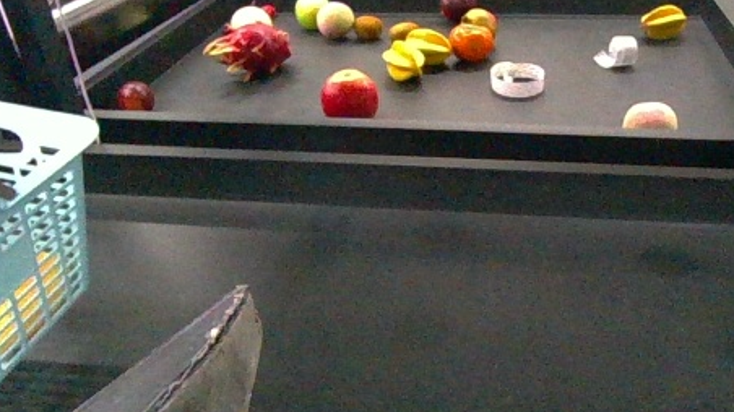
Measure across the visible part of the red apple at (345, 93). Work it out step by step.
Actual size ≈ 8.9 cm
Edges: (322, 93), (377, 93)
Size in pixels = 377 − 322 = 55 px
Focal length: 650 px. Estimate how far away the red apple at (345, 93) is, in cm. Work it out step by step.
Distance from the camera = focal length × actual size ÷ size in pixels = 650 × 8.9 ÷ 55 = 105.2 cm
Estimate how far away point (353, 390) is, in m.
0.606
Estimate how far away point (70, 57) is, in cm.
109.5
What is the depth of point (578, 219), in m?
0.821
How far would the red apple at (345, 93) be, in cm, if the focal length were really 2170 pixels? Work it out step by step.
Distance from the camera = focal length × actual size ÷ size in pixels = 2170 × 8.9 ÷ 55 = 351.1 cm
